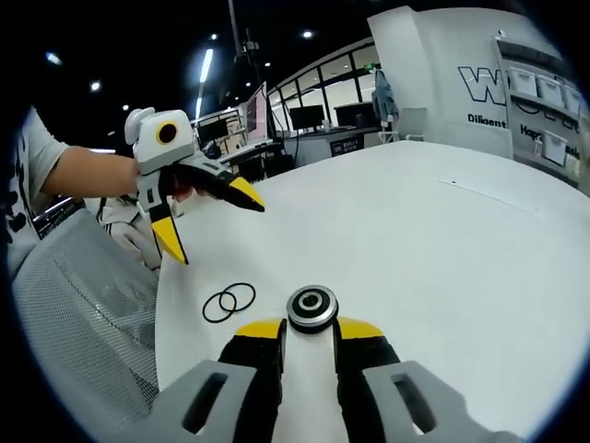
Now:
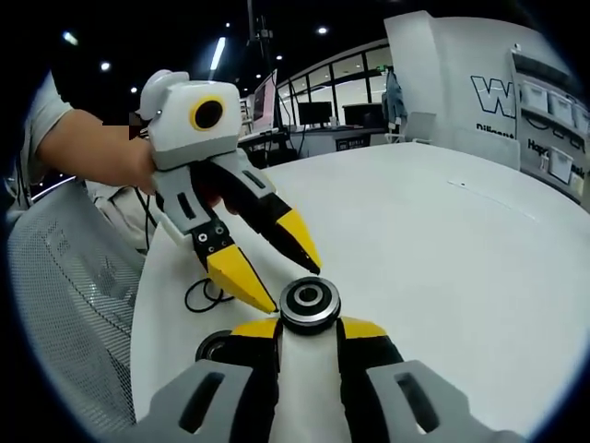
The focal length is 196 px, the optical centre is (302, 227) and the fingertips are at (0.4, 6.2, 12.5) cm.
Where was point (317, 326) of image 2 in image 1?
[317, 327]
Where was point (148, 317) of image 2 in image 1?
[170, 329]
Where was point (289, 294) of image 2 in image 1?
[294, 301]
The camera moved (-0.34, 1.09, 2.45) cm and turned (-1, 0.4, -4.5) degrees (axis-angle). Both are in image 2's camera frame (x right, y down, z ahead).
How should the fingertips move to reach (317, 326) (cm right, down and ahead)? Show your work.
Same point in image 1: (317, 327)
Lens distortion: small
Corrected for the turn = (317, 327) rotated by (1, -0.4, 4.5) degrees = (308, 323)
Shift in x = 308 - 317 = -9 px, too small to triangulate
Depth ~ 11.4 cm
Right of the camera ~ 0.9 cm
Down from the camera ~ 6.3 cm
Offset = (right, down, depth) - fingertips = (0.9, 6.3, 11.4) - (0.4, 6.2, 12.5) = (0.5, 0.1, -1.1) cm
Between the fingers? yes
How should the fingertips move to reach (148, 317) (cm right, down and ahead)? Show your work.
Same point in image 1: (170, 329)
Lens distortion: too large to triangulate
Depth ~ 13.5 cm
Right of the camera ~ -15.5 cm
Down from the camera ~ 9.1 cm
Offset = (right, down, depth) - fingertips = (-15.5, 9.1, 13.5) - (0.4, 6.2, 12.5) = (-15.9, 2.9, 1.0) cm
Between the fingers? no
